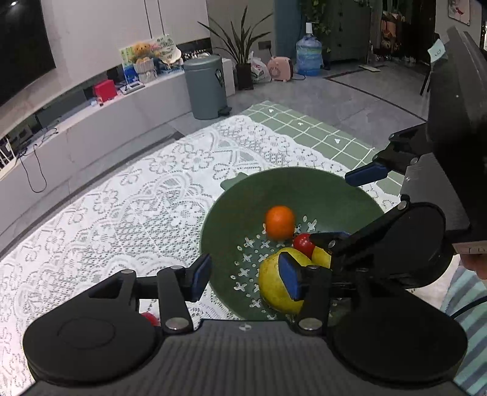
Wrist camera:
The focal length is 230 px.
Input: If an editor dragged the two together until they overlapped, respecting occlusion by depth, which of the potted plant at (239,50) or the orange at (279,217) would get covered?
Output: The potted plant.
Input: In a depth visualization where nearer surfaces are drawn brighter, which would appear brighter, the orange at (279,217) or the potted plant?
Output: The orange.
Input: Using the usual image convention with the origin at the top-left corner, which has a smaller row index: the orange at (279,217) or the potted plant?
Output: The potted plant.
